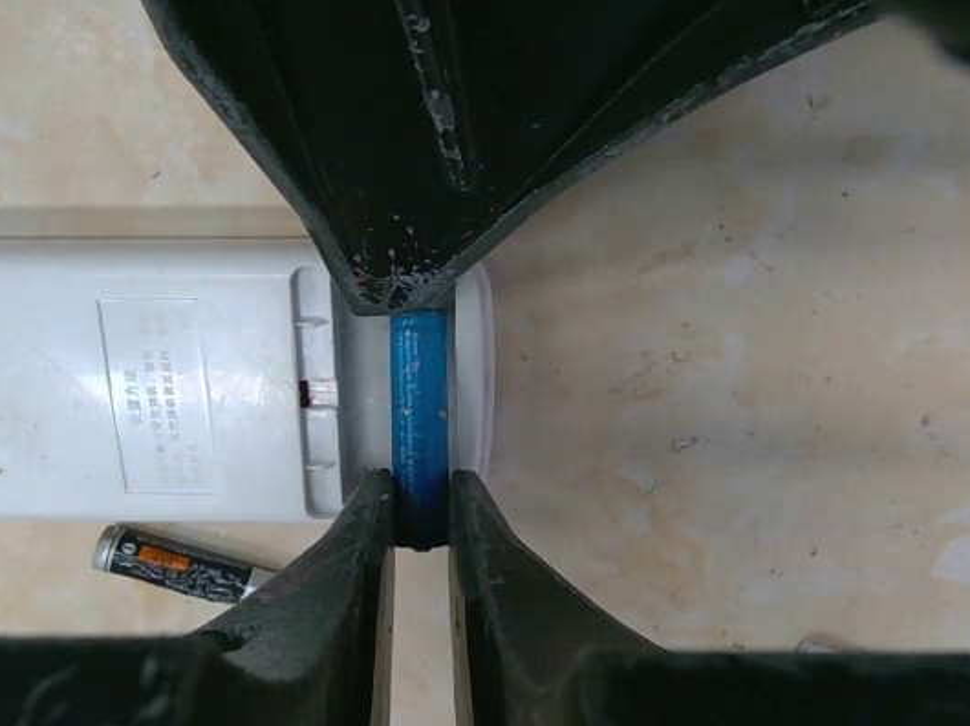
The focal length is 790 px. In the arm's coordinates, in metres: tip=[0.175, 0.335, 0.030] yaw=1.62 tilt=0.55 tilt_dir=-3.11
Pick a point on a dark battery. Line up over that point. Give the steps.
Dark battery: pixel (174, 560)
Where the gripper would land: (426, 454)
Gap right in the image ≈ -0.053 m
Gap up in the image ≈ -0.021 m
Image right, in the arm's axes = (cos(yaw), sin(yaw)) = (cos(1.62), sin(1.62)) = (-0.049, 0.999)
Image up, in the arm's axes = (-sin(yaw), cos(yaw)) = (-0.999, -0.049)
Move = gap right * image right + gap up * image up = -0.053 * (-0.049, 0.999) + (-0.021) * (-0.999, -0.049) = (0.024, -0.052) m
Goal = tip + move = (0.175, 0.335) + (0.024, -0.052) = (0.199, 0.283) m
Length of the move = sqrt(0.024^2 + (-0.052)^2) = 0.057 m
Already lined up (within 0.02 m)? 0.057 >= 0.02, so no
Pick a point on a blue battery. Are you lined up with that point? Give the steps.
Blue battery: pixel (420, 417)
Where the gripper would land: (426, 454)
Gap right in the image ≈ 0.000 m
Gap up in the image ≈ 0.017 m
Image right, in the arm's axes = (cos(yaw), sin(yaw)) = (cos(1.62), sin(1.62)) = (-0.049, 0.999)
Image up, in the arm's axes = (-sin(yaw), cos(yaw)) = (-0.999, -0.049)
Move = gap right * image right + gap up * image up = 0.000 * (-0.049, 0.999) + 0.017 * (-0.999, -0.049) = (-0.017, -0.001) m
Goal = tip + move = (0.175, 0.335) + (-0.017, -0.001) = (0.158, 0.334) m
Length of the move = sqrt((-0.017)^2 + (-0.001)^2) = 0.017 m
Lined up (within 0.02 m)? 0.017 < 0.02, so yes
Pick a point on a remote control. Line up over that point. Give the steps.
Remote control: pixel (37, 377)
Where the gripper would land: (426, 454)
Gap right in the image ≈ -0.070 m
Gap up in the image ≈ 0.022 m
Image right, in the arm's axes = (cos(yaw), sin(yaw)) = (cos(1.62), sin(1.62)) = (-0.049, 0.999)
Image up, in the arm's axes = (-sin(yaw), cos(yaw)) = (-0.999, -0.049)
Move = gap right * image right + gap up * image up = -0.070 * (-0.049, 0.999) + 0.022 * (-0.999, -0.049) = (-0.019, -0.071) m
Goal = tip + move = (0.175, 0.335) + (-0.019, -0.071) = (0.156, 0.264) m
Length of the move = sqrt((-0.019)^2 + (-0.071)^2) = 0.073 m
Already lined up (within 0.02 m)? 0.073 >= 0.02, so no
